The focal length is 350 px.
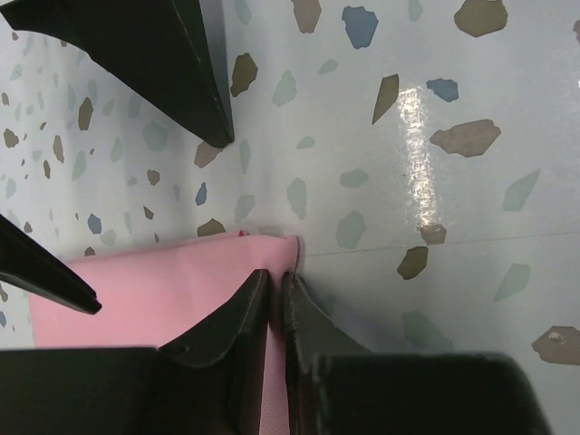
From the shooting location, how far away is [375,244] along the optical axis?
5.28 inches

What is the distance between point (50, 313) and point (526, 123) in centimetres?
29.1

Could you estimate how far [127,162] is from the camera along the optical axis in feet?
0.676

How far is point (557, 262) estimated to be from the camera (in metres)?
0.106

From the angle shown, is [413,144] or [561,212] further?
[413,144]

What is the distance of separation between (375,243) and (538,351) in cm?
6.1

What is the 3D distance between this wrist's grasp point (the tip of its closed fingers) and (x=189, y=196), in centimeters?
6.8

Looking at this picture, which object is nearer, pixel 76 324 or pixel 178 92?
pixel 178 92

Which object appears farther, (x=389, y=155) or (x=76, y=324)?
(x=76, y=324)

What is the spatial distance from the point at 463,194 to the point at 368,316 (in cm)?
5.7

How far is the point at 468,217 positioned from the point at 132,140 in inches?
7.10

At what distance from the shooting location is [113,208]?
21.3 cm

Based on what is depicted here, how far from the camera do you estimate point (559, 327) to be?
0.106m

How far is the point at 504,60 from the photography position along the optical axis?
11.2cm

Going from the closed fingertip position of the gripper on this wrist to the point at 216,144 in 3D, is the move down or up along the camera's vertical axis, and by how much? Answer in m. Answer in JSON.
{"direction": "up", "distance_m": 0.060}

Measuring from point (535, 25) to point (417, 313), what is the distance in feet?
0.328

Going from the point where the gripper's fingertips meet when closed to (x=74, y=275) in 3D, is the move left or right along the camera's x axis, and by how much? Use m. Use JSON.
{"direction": "left", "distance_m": 0.058}

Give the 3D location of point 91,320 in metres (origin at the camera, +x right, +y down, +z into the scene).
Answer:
(-0.129, 0.063, 0.220)

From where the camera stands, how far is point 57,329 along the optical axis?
0.239 m

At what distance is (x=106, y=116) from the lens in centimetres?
21.5

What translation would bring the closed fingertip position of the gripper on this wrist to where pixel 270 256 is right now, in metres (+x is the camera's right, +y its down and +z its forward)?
(-0.003, -0.009, 0.002)

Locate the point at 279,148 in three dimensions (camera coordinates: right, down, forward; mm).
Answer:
(-7, -31, 154)

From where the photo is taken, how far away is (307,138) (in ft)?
0.483

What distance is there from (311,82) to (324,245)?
0.222ft

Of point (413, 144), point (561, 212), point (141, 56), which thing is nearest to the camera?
point (561, 212)

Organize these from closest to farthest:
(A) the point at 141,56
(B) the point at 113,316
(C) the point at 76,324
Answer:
1. (A) the point at 141,56
2. (B) the point at 113,316
3. (C) the point at 76,324

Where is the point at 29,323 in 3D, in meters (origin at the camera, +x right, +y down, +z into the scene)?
(-0.205, 0.079, 0.269)
